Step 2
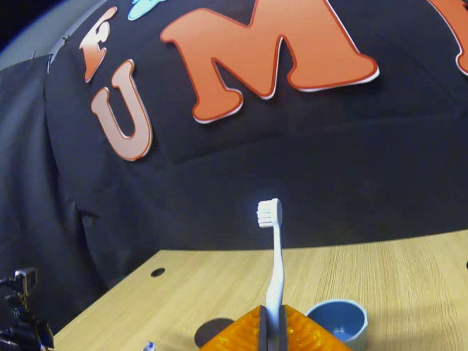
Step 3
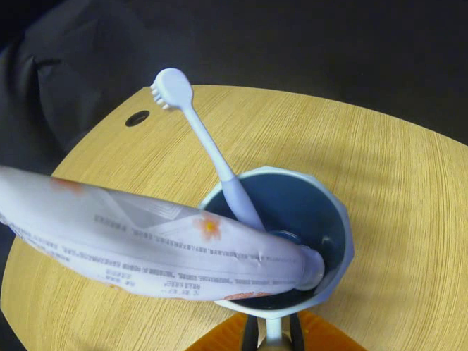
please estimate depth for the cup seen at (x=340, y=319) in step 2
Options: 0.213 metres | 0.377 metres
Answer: 0.213 metres
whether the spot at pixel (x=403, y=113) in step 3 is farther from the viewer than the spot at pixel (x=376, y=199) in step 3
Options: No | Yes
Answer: Yes
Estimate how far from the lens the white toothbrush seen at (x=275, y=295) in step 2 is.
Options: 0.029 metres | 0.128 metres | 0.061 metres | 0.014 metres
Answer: 0.128 metres
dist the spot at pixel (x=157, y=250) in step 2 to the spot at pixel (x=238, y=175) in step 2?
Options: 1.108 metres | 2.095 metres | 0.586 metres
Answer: 0.586 metres
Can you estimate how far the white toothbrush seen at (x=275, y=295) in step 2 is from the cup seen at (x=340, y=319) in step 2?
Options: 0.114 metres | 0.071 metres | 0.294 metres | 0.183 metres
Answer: 0.183 metres
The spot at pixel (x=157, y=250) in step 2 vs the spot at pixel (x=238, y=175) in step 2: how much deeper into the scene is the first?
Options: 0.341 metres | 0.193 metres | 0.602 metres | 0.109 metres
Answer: 0.341 metres
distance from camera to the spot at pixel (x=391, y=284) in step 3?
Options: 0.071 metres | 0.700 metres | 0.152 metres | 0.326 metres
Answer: 0.152 metres
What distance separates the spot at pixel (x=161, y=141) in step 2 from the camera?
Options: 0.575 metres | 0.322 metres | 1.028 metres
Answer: 0.575 metres
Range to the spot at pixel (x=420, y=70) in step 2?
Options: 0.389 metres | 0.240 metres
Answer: 0.240 metres
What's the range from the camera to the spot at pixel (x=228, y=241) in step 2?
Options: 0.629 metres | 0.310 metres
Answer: 0.629 metres
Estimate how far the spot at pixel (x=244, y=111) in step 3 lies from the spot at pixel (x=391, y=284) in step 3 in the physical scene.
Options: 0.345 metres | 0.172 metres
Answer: 0.345 metres
